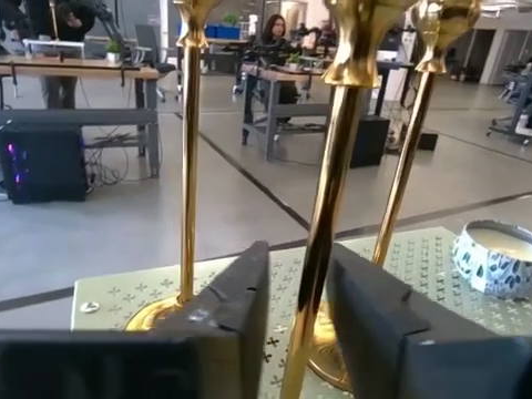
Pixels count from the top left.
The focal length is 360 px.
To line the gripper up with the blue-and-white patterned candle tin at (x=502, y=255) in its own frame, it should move 0.151 metres right and 0.061 metres down.
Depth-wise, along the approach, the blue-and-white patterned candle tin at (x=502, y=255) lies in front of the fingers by 0.119 metres.
